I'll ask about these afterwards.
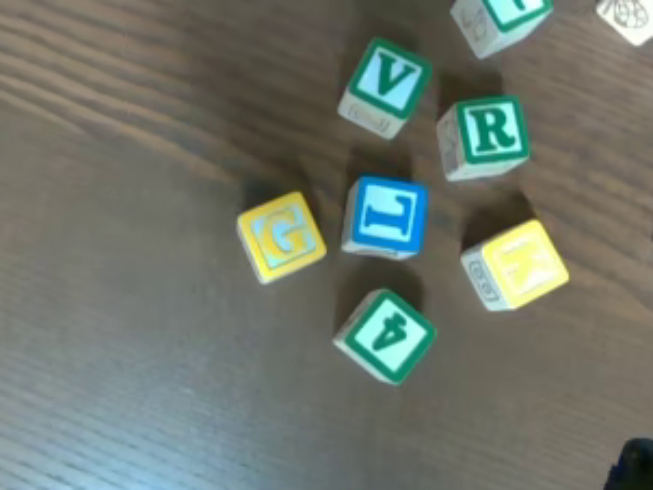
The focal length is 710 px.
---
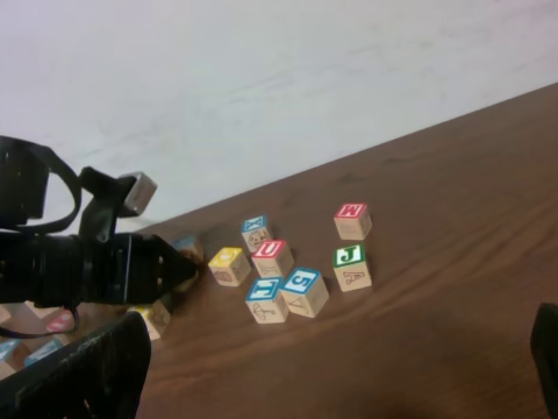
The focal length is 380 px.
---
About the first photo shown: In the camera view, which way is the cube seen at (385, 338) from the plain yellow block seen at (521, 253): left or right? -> Left.
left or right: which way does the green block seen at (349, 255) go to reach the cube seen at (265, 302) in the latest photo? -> Left.
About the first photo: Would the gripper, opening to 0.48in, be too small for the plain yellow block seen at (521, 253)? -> Yes.
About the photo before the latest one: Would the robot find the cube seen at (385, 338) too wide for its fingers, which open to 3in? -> No.
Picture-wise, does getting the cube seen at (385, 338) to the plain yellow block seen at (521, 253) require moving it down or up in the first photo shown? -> Up.
